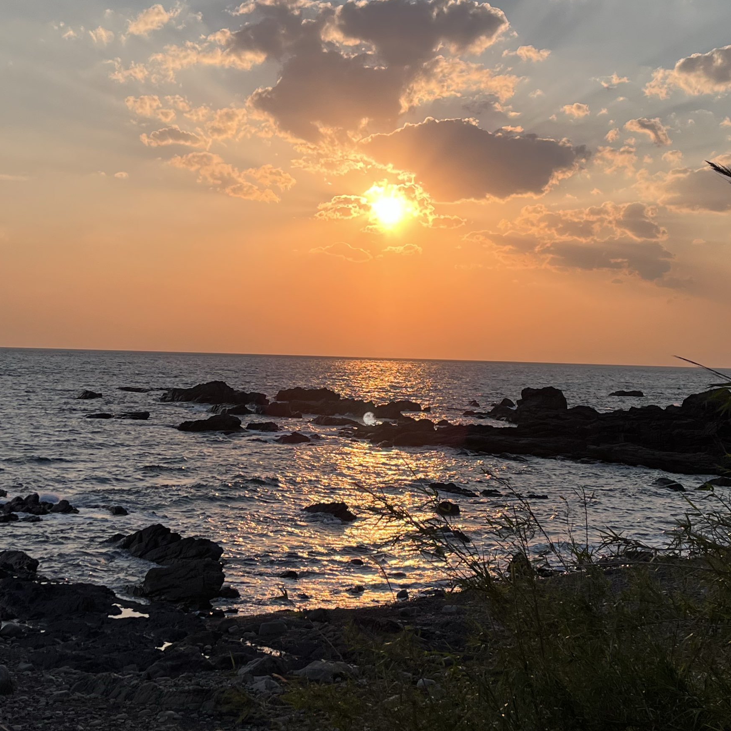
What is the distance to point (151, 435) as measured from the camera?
46771 mm

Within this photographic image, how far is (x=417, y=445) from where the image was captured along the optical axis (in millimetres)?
47205

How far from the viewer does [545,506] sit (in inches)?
1068

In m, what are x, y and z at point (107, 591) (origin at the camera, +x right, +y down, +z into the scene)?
(-5.06, 4.42, 15.46)

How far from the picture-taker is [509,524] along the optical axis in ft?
14.7

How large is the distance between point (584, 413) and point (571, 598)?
52.1m

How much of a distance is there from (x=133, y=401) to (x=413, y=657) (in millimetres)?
74295

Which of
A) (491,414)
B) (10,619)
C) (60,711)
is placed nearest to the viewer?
(60,711)

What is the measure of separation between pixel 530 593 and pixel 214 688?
695 cm

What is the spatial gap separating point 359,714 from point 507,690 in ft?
2.72

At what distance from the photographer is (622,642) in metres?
4.24

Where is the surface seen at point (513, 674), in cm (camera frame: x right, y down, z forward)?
(77, 160, 406)

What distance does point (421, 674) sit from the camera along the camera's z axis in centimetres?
630

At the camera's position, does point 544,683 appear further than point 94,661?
No

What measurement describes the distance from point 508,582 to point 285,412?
2487 inches

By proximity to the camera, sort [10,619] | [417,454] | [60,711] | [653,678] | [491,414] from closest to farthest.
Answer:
[653,678], [60,711], [10,619], [417,454], [491,414]

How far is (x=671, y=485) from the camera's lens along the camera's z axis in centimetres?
3331

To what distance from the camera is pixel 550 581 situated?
493 centimetres

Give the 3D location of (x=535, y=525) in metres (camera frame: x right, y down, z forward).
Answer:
(1.08, 1.01, 4.88)

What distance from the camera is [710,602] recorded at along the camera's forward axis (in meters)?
4.08

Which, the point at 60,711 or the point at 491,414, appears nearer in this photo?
the point at 60,711

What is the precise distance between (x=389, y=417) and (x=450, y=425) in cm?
792

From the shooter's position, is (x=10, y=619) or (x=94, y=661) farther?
(x=10, y=619)
